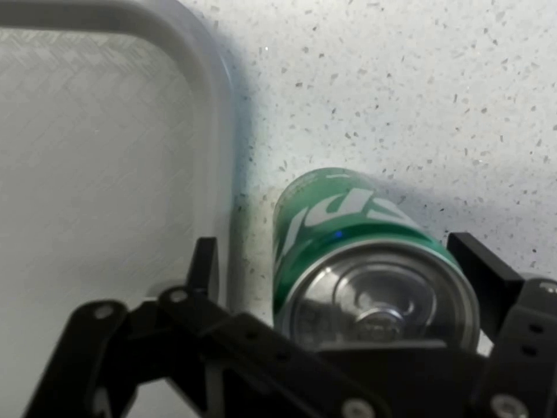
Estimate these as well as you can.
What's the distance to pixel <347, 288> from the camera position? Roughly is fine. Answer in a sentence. From the viewpoint of this photo, pixel <347, 288> is 12 cm away.
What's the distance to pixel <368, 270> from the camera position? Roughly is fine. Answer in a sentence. From the viewpoint of this photo, pixel <368, 270> is 12 cm away.
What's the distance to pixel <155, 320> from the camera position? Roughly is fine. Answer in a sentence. From the viewpoint of this photo, pixel <155, 320> is 11 cm away.
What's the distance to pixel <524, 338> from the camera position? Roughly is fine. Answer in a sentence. From the viewpoint of this photo, pixel <524, 338> is 9 cm away.
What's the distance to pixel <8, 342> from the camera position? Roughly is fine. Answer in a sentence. From the viewpoint of this photo, pixel <8, 342> is 23 cm away.
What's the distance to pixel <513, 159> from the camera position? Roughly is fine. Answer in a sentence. From the viewpoint of this photo, pixel <513, 159> is 21 cm away.
